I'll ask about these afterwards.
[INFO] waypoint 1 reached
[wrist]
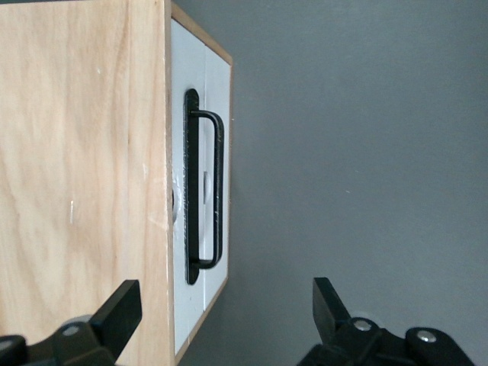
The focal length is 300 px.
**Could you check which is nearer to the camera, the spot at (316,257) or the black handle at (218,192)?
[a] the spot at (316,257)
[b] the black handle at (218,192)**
b

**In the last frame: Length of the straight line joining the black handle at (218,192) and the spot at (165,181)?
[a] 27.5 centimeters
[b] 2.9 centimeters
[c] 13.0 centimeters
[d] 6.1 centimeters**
d

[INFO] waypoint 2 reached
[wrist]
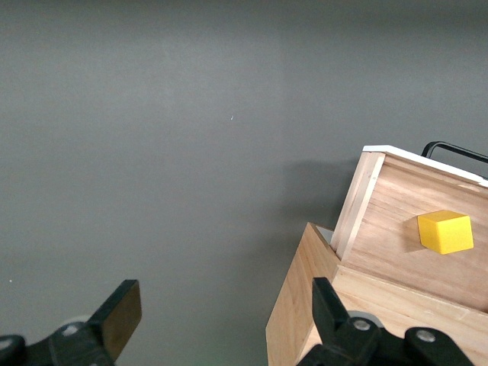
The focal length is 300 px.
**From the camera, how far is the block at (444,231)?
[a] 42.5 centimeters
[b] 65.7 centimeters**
a

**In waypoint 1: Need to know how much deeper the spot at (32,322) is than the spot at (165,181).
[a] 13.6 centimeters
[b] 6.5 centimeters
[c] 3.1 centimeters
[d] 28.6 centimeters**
b

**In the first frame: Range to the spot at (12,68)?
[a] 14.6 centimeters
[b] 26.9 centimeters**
b

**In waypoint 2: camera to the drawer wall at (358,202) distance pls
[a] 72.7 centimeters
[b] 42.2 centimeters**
b

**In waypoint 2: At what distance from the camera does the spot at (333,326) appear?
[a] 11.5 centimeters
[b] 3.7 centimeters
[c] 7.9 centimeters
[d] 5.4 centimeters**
a

